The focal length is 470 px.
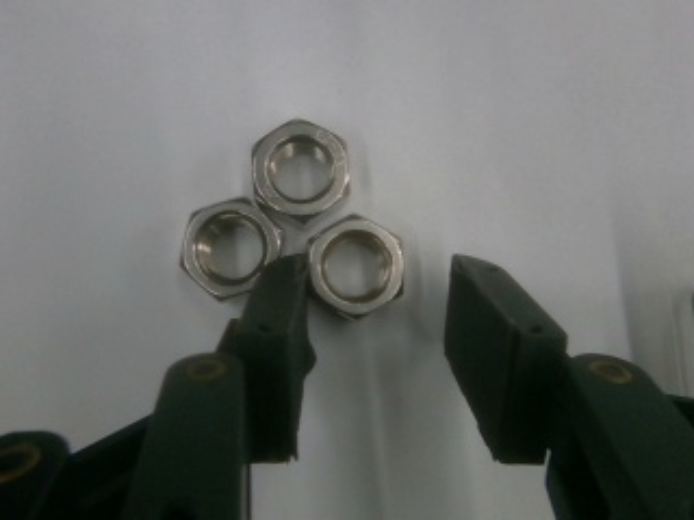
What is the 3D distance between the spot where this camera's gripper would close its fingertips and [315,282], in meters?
0.024

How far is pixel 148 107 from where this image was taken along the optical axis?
4.42 inches

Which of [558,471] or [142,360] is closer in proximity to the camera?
[558,471]

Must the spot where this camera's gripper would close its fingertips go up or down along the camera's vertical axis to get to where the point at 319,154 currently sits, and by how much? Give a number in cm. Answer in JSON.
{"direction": "up", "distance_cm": 3.1}

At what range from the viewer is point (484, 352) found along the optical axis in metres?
0.077

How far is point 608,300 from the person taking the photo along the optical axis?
0.384 ft

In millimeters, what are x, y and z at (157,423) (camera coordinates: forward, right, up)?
(54, -22, -19)

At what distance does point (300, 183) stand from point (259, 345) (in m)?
0.055

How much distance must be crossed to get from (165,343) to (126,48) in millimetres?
72

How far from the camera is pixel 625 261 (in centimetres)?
11.8

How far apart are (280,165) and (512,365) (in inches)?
2.72

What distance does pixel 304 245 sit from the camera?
0.112m

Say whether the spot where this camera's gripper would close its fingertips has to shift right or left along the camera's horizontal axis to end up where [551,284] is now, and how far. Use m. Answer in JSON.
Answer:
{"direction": "right", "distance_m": 0.044}

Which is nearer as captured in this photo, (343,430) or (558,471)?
(558,471)

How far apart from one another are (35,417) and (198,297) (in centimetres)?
4.6

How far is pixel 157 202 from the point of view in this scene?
0.111 m

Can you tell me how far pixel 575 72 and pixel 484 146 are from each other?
3.1 cm

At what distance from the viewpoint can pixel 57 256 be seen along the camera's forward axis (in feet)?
0.357

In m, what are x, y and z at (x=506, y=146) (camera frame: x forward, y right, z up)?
(0.117, 0.039, 0.028)

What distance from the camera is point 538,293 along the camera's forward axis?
116 mm

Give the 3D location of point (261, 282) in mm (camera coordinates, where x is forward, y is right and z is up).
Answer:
(82, -15, -4)

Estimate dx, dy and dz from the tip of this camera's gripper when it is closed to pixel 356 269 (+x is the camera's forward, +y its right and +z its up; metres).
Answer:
(0.000, -0.004, 0.004)

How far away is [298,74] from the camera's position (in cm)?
11.5

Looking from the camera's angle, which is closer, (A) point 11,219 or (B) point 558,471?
(B) point 558,471

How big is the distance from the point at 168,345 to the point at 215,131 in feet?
0.172
